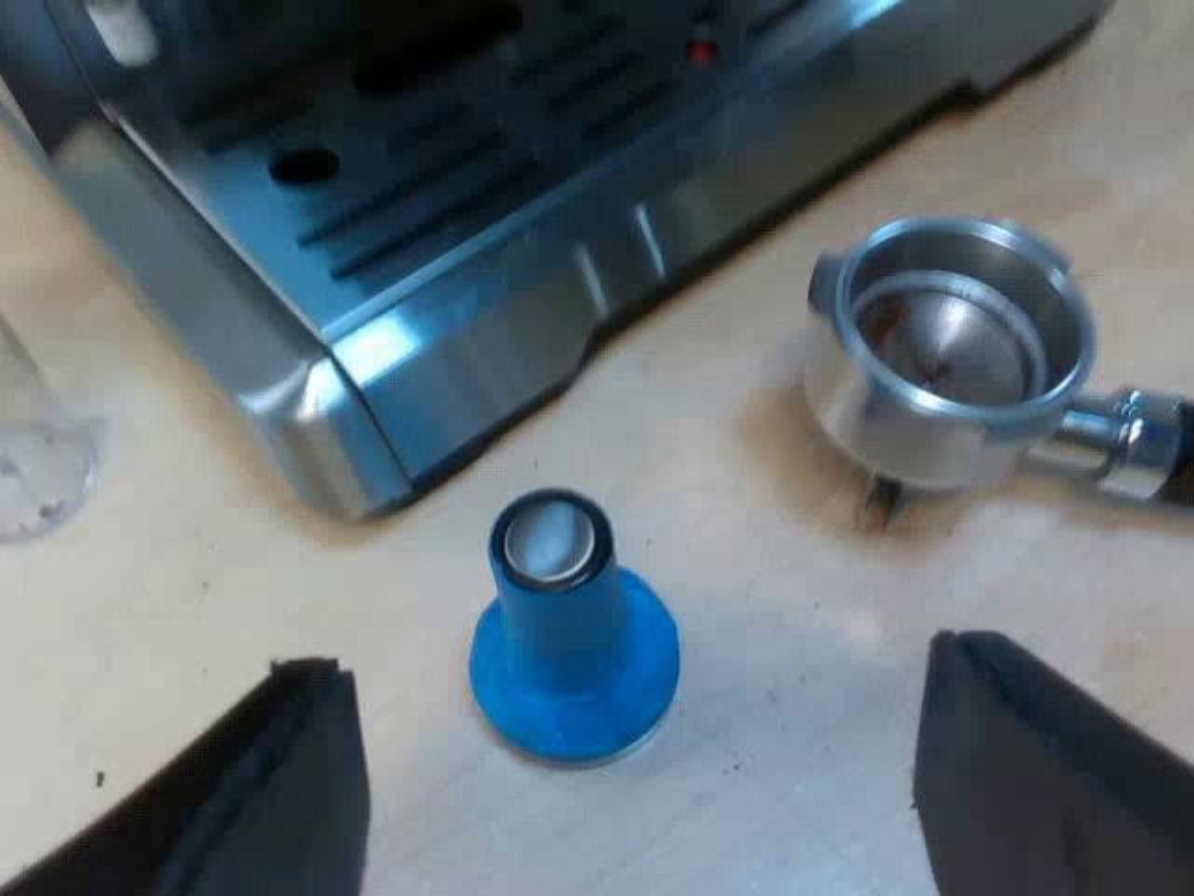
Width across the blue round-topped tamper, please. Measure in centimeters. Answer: 4.8 cm
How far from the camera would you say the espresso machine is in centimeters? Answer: 29.1 cm
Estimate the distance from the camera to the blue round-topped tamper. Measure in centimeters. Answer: 24.2 cm
